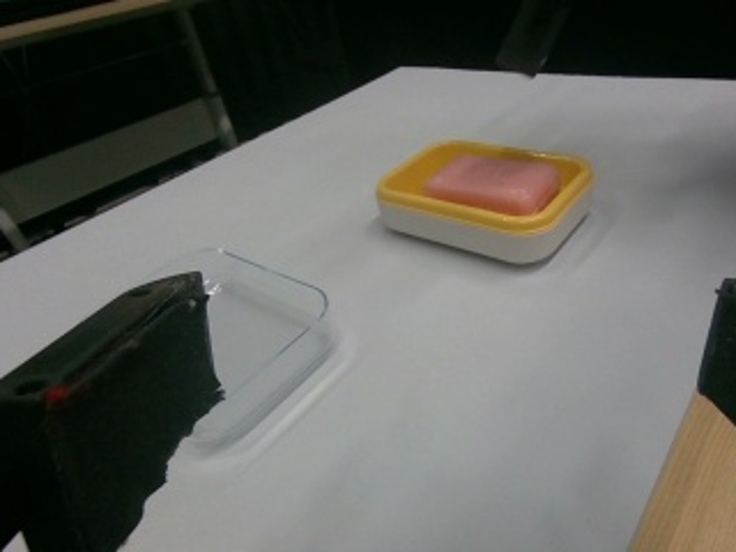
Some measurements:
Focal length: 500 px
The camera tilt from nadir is 55°.
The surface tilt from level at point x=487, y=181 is 3°.
